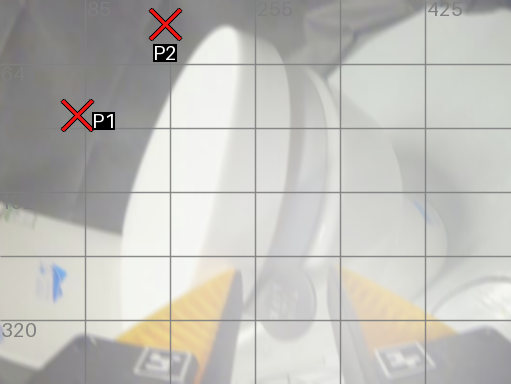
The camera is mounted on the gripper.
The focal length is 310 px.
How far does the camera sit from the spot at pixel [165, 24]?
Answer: 786 mm.
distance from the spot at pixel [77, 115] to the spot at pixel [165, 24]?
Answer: 445 mm.
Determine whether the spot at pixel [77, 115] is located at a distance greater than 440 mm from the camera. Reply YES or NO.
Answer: YES.
